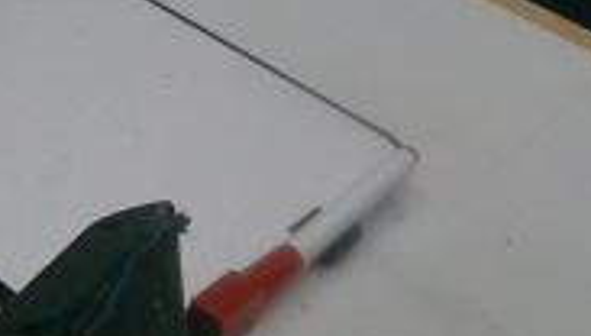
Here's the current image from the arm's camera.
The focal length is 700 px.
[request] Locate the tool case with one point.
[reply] I'd need a view that shows the tool case, and this one doesn't.
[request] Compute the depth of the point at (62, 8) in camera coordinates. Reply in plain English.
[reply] Somewhere near 32.3 cm.
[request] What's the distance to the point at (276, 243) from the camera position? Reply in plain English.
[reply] I'd say 22.3 cm.
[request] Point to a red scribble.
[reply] I don't see the red scribble anywhere in the frame.
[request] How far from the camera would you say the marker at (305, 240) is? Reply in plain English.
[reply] 21.8 cm or so.
